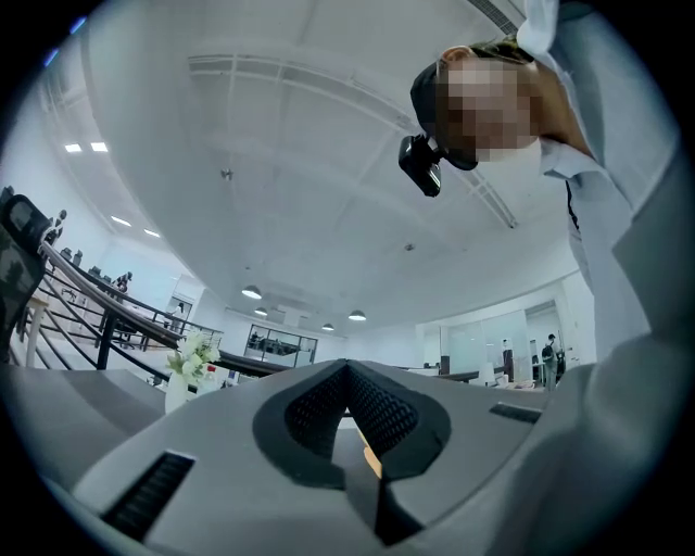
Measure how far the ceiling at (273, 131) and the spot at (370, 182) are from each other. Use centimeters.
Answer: About 162.0cm.
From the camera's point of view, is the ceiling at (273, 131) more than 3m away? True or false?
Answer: False.
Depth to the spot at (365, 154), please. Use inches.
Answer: About 77.2in.
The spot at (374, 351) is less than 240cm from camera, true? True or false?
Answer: False.
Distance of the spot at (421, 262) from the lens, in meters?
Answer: About 3.850m.
